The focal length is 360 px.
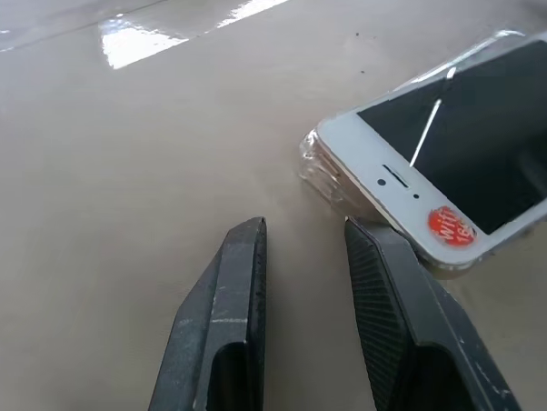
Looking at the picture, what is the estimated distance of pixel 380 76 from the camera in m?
0.16

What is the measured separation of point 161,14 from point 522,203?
0.528ft

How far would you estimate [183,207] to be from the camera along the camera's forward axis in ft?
0.36

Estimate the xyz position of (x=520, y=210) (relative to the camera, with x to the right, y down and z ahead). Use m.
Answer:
(0.068, 0.001, 0.098)

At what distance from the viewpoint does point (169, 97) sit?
0.431 ft

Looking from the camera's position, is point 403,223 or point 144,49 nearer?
point 403,223

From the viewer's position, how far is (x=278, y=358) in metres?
0.09

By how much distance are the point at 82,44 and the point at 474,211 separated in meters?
0.16

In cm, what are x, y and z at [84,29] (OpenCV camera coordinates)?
(-8.2, -7.7, 15.5)

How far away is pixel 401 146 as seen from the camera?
11.1cm

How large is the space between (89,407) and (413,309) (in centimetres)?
7.2

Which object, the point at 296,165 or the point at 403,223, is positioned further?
the point at 296,165

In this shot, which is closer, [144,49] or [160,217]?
[160,217]

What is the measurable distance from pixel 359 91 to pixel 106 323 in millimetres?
127

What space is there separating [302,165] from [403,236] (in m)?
0.05

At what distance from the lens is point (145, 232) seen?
10.2 cm

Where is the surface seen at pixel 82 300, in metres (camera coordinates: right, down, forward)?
(-0.049, 0.024, 0.090)

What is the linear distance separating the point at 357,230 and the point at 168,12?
0.14 m

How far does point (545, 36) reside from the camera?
0.530 feet

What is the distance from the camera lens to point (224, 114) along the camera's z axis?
0.13 m

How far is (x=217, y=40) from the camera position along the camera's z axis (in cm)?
15.1
